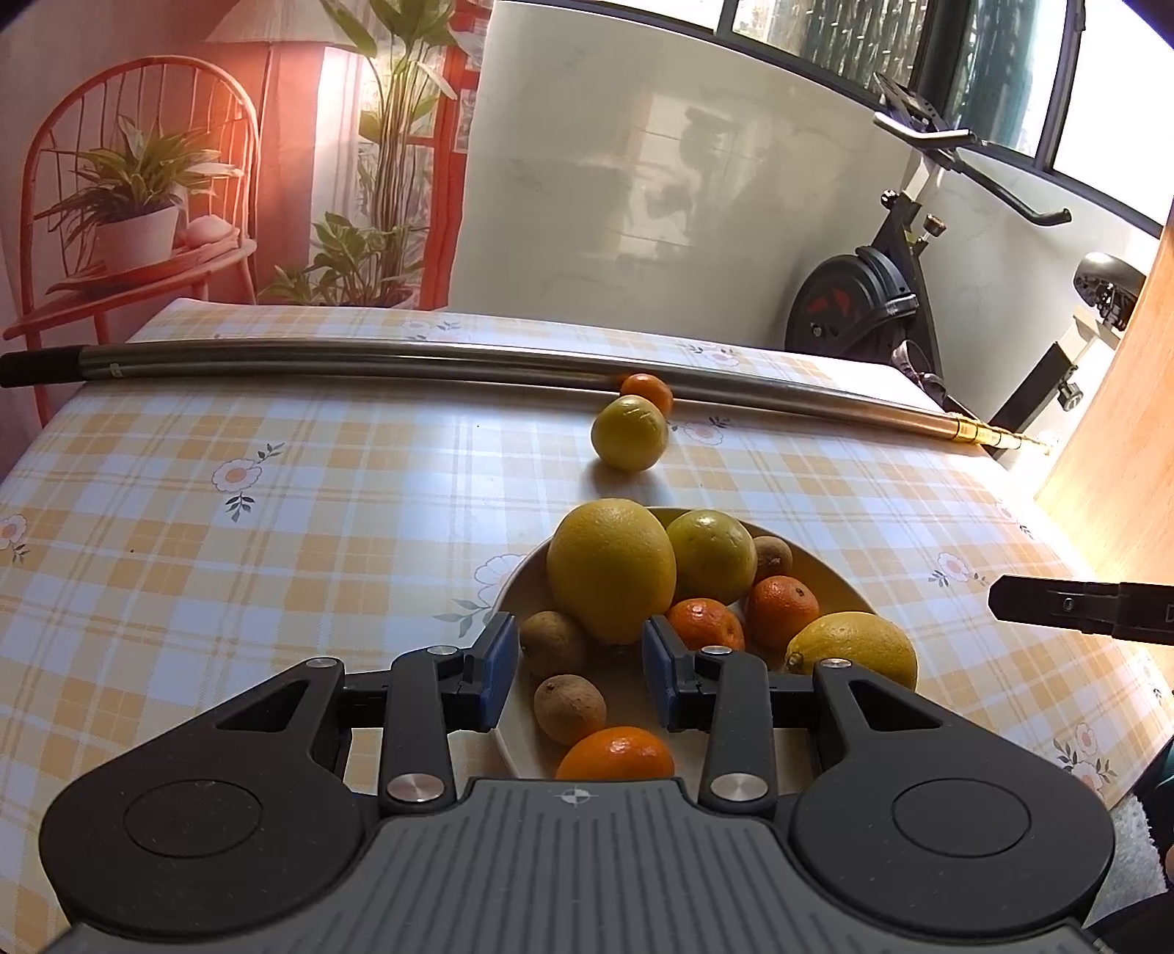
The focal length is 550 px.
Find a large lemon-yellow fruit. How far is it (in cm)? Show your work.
Pixel: (609, 558)
Opposite edges: (562, 520), (660, 613)
Size in the image = √((660 - 562)² + (613 - 520)²) = 135 px
Physical size ≈ 5.4 cm
Depth = focal length · physical size / size in the image = 550 · 5.4 / 135 = 22.0 cm
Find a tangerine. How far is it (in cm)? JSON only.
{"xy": [621, 753], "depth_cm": 15.8}
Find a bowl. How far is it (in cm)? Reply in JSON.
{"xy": [532, 756], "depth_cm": 17.8}
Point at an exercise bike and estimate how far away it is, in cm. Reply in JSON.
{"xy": [862, 306], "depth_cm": 116.4}
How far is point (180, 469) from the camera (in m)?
0.268
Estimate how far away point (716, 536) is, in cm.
24.1
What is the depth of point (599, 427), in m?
0.328
